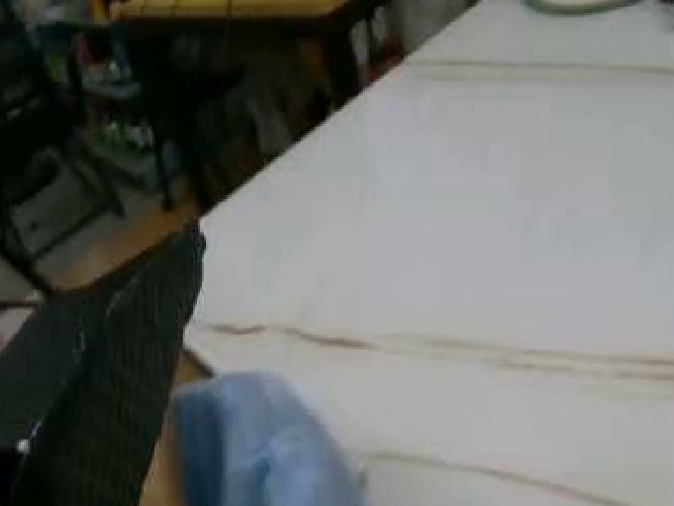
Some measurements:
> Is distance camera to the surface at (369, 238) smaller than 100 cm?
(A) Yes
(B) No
A
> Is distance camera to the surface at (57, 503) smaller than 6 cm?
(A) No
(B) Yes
A
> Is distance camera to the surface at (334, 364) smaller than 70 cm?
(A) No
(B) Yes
B
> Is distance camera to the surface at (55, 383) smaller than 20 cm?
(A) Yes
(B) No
A
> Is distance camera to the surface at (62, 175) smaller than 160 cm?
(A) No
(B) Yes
A
